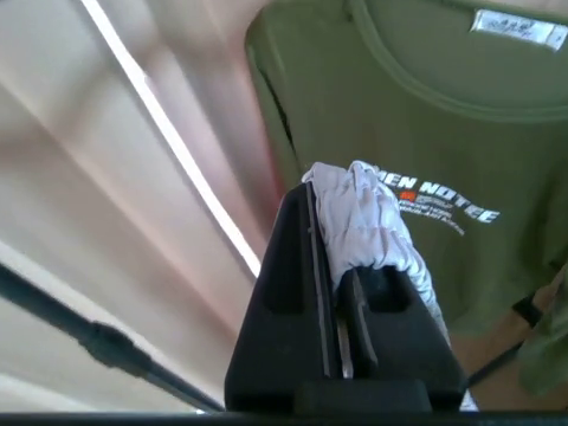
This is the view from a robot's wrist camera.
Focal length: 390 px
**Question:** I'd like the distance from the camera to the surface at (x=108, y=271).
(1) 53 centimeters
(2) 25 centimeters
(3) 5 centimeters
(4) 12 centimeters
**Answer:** 1

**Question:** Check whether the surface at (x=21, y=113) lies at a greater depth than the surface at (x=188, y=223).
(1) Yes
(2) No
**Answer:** 2

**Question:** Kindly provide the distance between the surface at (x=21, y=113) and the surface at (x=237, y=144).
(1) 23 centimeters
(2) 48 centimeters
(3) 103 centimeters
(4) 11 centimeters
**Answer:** 1

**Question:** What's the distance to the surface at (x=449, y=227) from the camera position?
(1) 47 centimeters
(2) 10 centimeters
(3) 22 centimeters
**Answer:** 1

